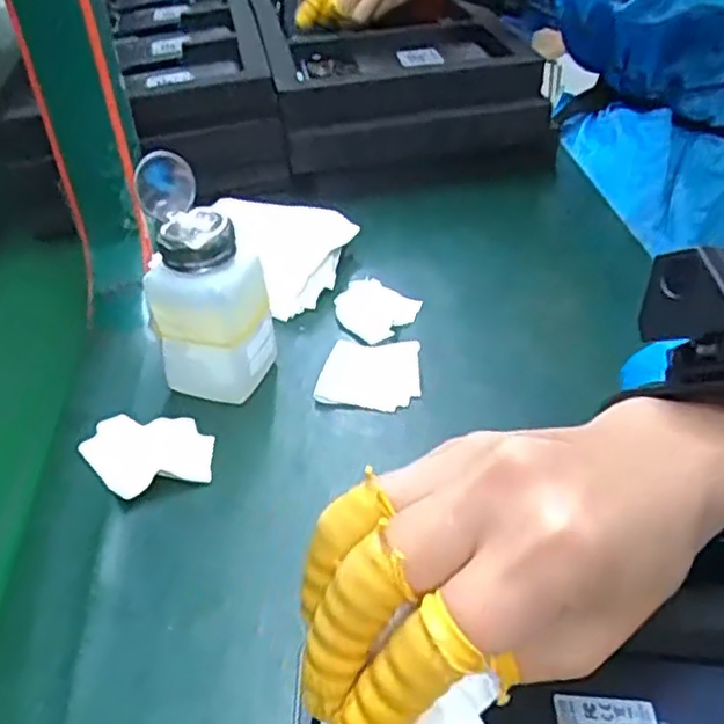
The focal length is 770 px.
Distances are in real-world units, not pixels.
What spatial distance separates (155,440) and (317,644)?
231mm

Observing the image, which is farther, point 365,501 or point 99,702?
point 99,702

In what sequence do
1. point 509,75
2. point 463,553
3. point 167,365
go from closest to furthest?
point 463,553 → point 167,365 → point 509,75

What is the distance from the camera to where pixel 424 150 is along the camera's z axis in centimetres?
61.9

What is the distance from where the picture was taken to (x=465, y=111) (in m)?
0.608

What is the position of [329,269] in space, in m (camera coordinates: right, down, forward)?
(-0.022, -0.063, 0.528)

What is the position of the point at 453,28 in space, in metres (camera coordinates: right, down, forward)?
(0.082, -0.297, 0.689)

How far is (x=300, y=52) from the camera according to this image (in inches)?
26.76

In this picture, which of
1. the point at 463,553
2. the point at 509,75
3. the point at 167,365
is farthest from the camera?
the point at 509,75

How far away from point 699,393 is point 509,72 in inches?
16.30

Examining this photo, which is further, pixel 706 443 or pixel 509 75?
pixel 509 75

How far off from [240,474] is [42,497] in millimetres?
100

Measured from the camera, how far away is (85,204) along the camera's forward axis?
1.618ft

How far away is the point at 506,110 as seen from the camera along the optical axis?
616 millimetres

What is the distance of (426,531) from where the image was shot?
0.656 feet

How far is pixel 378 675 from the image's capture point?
7.77 inches

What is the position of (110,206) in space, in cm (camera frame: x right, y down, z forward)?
(-16.0, -9.9, 49.4)

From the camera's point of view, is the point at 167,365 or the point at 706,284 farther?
the point at 167,365

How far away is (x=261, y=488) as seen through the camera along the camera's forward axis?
0.395 metres

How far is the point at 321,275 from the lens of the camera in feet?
1.726

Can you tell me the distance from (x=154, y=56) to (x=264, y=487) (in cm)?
47.4

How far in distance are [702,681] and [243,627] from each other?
181mm

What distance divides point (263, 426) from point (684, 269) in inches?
9.81
